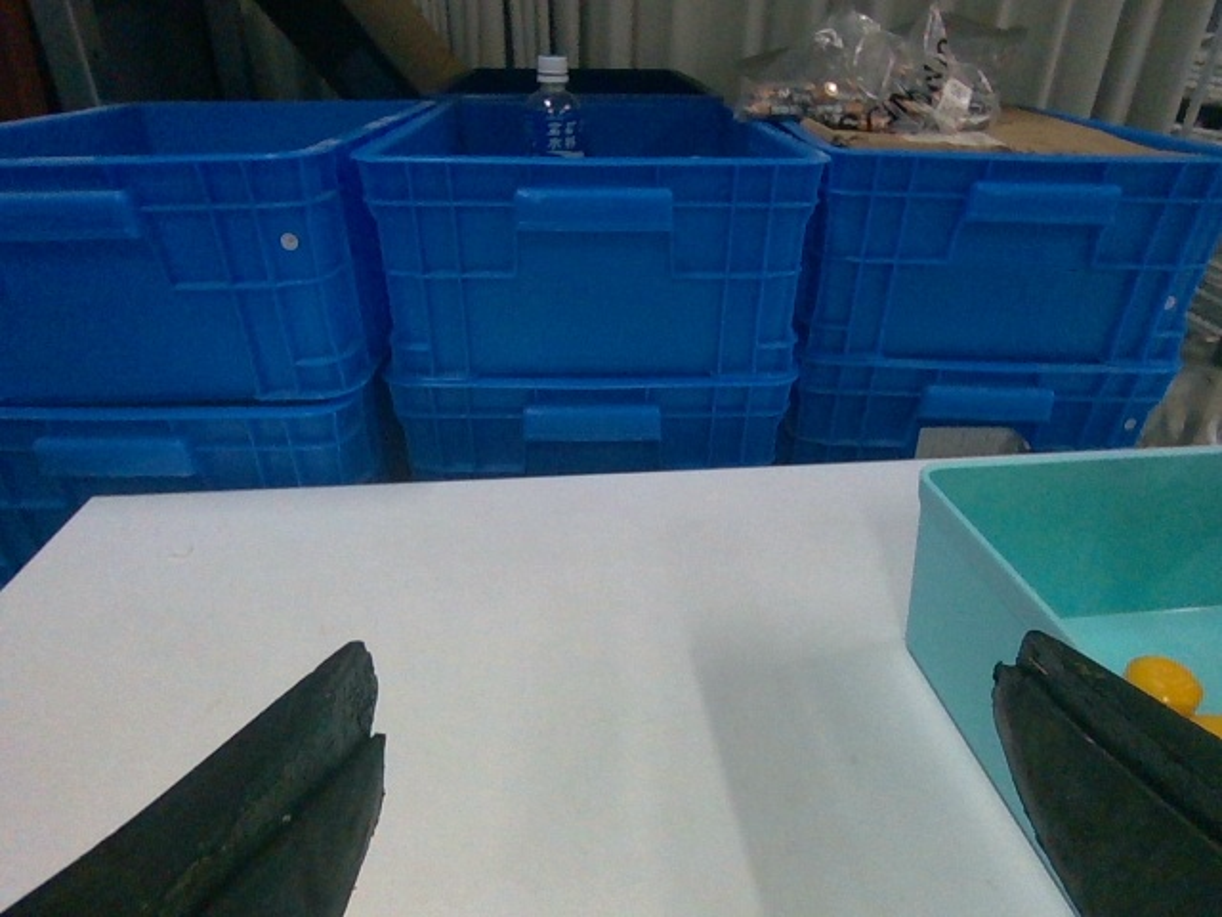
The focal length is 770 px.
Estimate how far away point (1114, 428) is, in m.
0.65
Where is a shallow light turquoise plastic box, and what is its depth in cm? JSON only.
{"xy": [1093, 549], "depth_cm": 39.8}
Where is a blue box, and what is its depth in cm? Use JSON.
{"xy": [489, 428], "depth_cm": 59.2}
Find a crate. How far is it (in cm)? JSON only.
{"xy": [642, 256], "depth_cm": 52.8}
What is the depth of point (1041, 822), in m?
0.10
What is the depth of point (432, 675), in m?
0.39
